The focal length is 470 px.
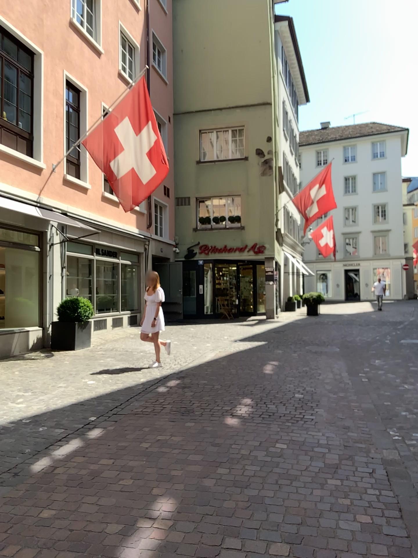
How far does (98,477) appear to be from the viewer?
3.39 meters

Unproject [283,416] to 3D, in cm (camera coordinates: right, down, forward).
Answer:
(72, 137, 463)

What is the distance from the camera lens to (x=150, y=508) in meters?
2.88

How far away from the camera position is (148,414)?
194 inches

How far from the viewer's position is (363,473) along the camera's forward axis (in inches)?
137

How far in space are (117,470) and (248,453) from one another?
104cm

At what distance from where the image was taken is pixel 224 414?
15.7ft

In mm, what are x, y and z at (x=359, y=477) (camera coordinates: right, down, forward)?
(1082, 1447, 3395)

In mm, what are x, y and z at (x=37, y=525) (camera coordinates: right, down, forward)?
(-997, 1429, 2703)

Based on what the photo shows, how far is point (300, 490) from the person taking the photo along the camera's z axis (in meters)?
3.16

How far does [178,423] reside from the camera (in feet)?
15.1

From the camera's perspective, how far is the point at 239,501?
9.74 feet

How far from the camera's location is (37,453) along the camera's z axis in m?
3.94

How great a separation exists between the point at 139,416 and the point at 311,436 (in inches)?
70.4
